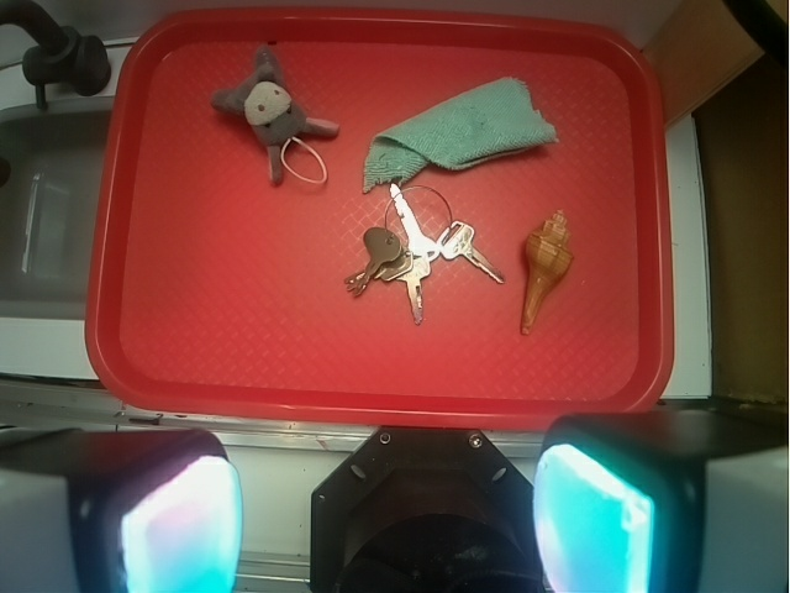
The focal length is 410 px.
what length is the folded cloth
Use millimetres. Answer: approximately 133 mm
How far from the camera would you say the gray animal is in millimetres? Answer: approximately 269 mm
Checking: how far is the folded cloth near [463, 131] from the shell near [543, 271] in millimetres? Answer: approximately 119 mm
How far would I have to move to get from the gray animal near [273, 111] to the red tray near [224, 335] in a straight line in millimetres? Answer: approximately 161 mm
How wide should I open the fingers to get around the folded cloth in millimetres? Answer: approximately 55 mm
